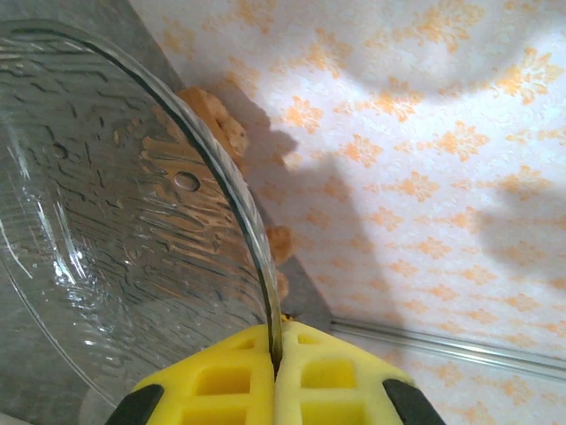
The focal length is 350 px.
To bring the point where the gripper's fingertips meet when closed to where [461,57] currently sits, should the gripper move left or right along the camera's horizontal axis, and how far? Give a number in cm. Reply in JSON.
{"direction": "right", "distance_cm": 17.9}

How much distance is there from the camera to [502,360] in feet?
2.395

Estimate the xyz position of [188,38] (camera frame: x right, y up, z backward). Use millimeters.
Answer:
(-115, 223, -441)

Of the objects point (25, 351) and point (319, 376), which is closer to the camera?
point (319, 376)

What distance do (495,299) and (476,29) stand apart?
49.0 centimetres

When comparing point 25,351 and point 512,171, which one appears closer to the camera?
point 25,351

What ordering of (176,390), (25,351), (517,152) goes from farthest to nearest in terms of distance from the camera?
(517,152)
(25,351)
(176,390)

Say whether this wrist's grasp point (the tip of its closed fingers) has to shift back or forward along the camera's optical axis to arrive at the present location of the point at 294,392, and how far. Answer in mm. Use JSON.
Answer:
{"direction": "back", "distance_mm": 33}

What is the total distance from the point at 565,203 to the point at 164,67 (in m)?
0.541

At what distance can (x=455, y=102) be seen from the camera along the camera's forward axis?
37.8 centimetres

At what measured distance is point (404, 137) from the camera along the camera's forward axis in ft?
1.429

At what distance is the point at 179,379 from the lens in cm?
6.4

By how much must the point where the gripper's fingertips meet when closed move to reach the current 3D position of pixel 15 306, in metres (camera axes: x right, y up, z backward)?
(-0.256, -0.056, -0.239)

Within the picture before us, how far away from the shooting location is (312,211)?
0.624 metres

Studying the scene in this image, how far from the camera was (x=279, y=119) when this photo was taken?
489 mm

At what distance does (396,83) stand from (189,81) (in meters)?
0.284

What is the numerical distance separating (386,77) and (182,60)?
27.1 centimetres

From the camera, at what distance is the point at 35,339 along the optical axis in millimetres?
346

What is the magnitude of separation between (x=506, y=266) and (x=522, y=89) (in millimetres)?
313

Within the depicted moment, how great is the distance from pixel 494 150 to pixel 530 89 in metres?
0.079

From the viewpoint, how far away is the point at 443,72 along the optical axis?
0.357m

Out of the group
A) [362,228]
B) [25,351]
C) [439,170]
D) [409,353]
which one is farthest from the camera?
[409,353]

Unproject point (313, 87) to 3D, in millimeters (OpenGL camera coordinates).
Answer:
(43, 156, -430)

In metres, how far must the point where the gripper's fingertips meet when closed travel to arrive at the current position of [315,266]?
0.688

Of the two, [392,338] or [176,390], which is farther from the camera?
[392,338]

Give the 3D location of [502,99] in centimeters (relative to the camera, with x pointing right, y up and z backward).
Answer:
(23.2, 11.7, -35.6)

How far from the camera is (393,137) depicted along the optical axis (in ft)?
1.451
